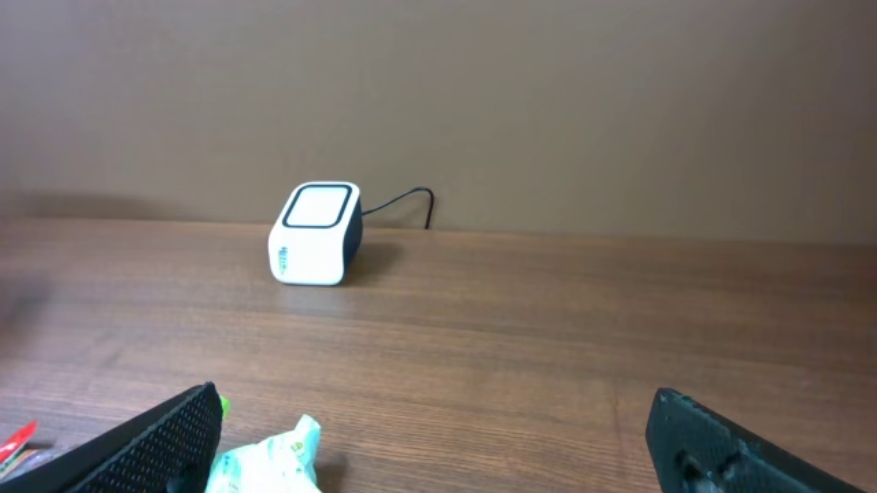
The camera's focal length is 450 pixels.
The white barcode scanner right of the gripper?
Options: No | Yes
No
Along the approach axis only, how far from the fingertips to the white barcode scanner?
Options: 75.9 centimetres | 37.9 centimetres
37.9 centimetres
